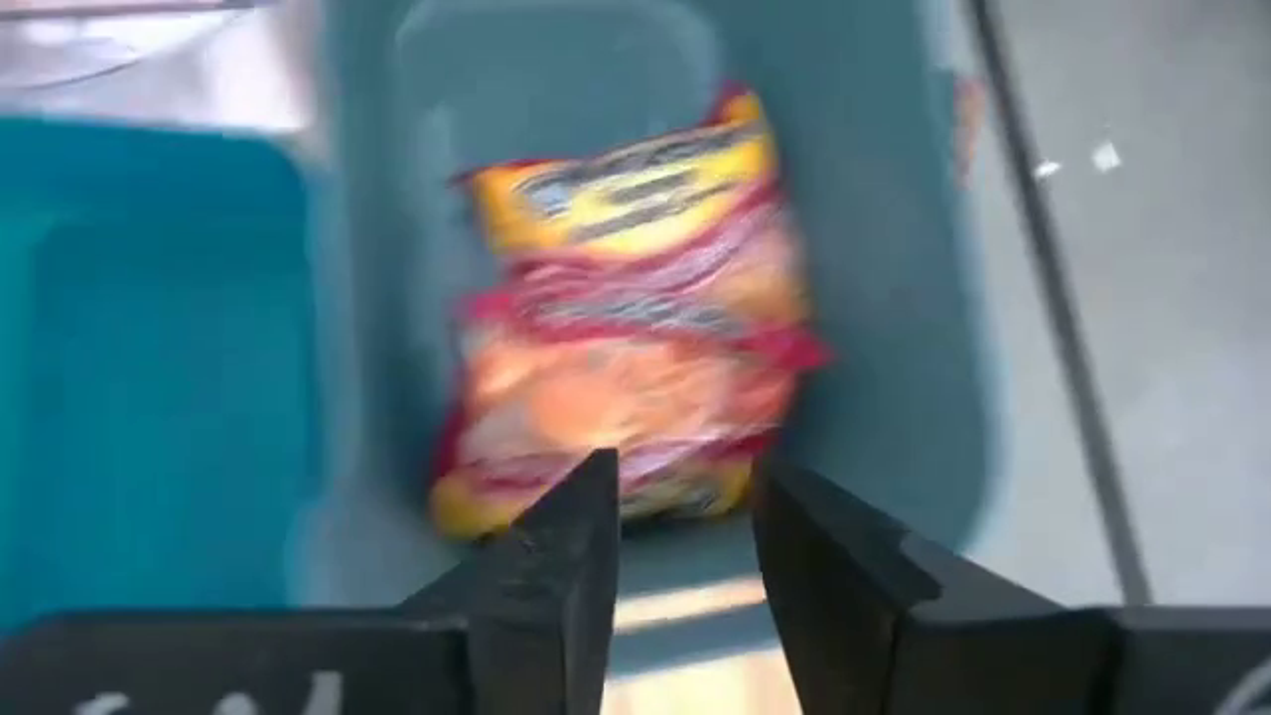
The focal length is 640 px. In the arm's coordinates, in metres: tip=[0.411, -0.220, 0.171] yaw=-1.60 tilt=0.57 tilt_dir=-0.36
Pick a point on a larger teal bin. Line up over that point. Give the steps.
Larger teal bin: at (473, 82)
Spot straight below the gripper: (577, 473)
Gap right in the picture ≈ -0.049 m
Gap up in the picture ≈ 0.167 m
Picture right, in the arm's axes = (cos(yaw), sin(yaw)) = (cos(-1.60), sin(-1.60)) = (-0.029, -1.000)
Picture up, in the arm's axes = (-sin(yaw), cos(yaw)) = (1.000, -0.029)
Move = gap right × picture right + gap up × picture up = -0.049 × (-0.029, -1.000) + 0.167 × (1.000, -0.029) = (0.168, 0.044) m
Target = tip + move = (0.411, -0.220) + (0.168, 0.044) = (0.579, -0.176) m
Length of the move = √(0.168² + 0.044²) = 0.174 m
Lined up before moving (within 0.02 m)? 0.174 ≥ 0.02, so no
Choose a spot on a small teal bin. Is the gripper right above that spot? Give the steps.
Small teal bin: at (161, 473)
Spot straight below the gripper: (577, 473)
Gap right in the picture ≈ -0.151 m
Gap up in the picture ≈ 0.000 m
Picture right, in the arm's axes = (cos(yaw), sin(yaw)) = (cos(-1.60), sin(-1.60)) = (-0.029, -1.000)
Picture up, in the arm's axes = (-sin(yaw), cos(yaw)) = (1.000, -0.029)
Move = gap right × picture right + gap up × picture up = -0.151 × (-0.029, -1.000) + 0.000 × (1.000, -0.029) = (0.004, 0.151) m
Target = tip + move = (0.411, -0.220) + (0.004, 0.151) = (0.415, -0.069) m
Length of the move = √(0.004² + 0.151²) = 0.151 m
Lined up (within 0.02 m)? 0.151 ≥ 0.02, so no
